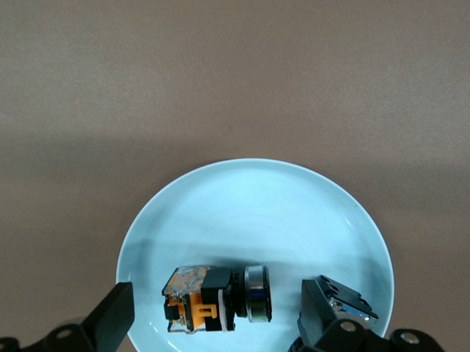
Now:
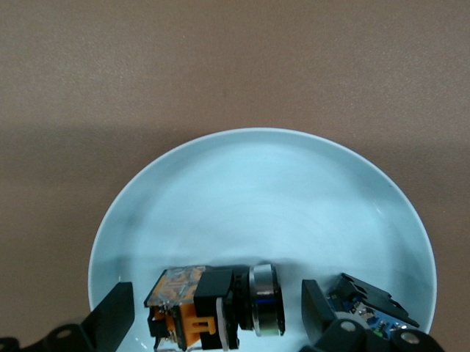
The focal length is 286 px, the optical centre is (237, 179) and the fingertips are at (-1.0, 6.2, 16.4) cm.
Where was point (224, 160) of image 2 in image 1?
[227, 181]
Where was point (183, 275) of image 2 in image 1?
[192, 272]
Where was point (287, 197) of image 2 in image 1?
[277, 212]
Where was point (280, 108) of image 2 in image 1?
[273, 141]
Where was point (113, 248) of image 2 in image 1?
[137, 247]
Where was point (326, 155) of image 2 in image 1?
[309, 180]
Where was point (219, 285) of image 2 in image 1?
[220, 280]
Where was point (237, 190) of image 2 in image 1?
[237, 204]
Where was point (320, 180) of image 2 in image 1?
[304, 199]
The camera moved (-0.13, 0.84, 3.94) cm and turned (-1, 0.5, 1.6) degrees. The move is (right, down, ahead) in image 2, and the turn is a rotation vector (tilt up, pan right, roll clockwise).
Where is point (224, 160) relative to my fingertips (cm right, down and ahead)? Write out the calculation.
Same point in image 1: (227, 181)
Lens distortion: small
Corrected for the turn = (227, 181) rotated by (1, -0.5, -1.6) degrees = (224, 176)
Parallax in y = 176 - 160 = 16 px
Pixels from centre = 176 - 179 = -3 px
Depth = (focal length * move down - pixels from centre * move ahead) / parallax = (286 * 0.84 - (-3) * 3.94) / 16 = (240.24 - (-11.82)) / 16 = 252.06 / 16 = 15.8 cm
Right of the camera = (x - centre x) * depth / focal length = (224 - 237) * 15.8 / 286 = -0.7 cm
Down from the camera = (y - centre y) * depth / focal length = (160 - 179) * 15.8 / 286 = -1.0 cm
From the fingertips = (right, down, depth) - fingertips = (-0.7, -1.0, 15.8) - (-1.0, 6.2, 16.4) = (0.3, -7.2, -0.6) cm
Between the fingers? no
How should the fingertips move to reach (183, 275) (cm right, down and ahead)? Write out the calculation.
Same point in image 1: (192, 272)
Lens distortion: small
Corrected for the turn = (192, 272) rotated by (1, -0.5, -1.6) degrees = (192, 268)
Parallax in x = 192 - 183 = 9 px, too small to triangulate
Depth: about 15.8 cm
Right of the camera = (x - centre x) * depth / focal length = (183 - 237) * 15.8 / 286 = -3.0 cm
Down from the camera = (y - centre y) * depth / focal length = (275 - 179) * 15.8 / 286 = 5.3 cm
From the fingertips = (right, down, depth) - fingertips = (-3.0, 5.3, 15.8) - (-1.0, 6.2, 16.4) = (-2.0, -0.9, -0.6) cm
Between the fingers? yes
